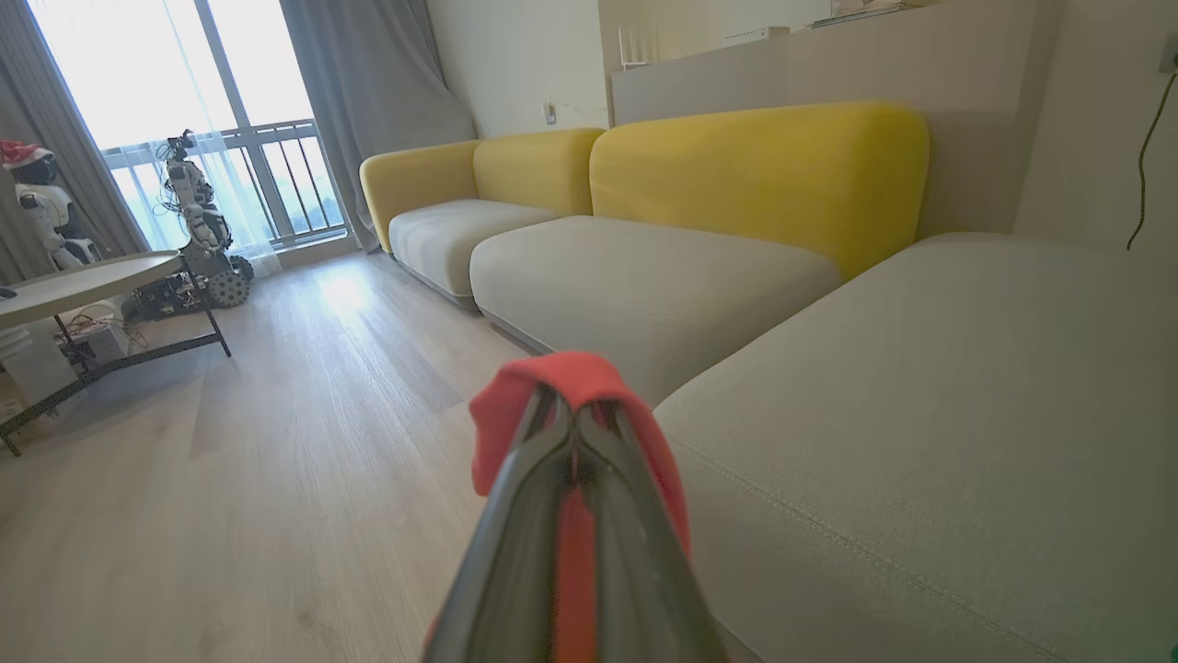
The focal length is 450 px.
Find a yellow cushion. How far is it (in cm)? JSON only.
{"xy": [799, 176], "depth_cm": 116.4}
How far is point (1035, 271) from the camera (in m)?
0.81
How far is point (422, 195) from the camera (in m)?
2.77
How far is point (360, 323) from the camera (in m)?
2.07
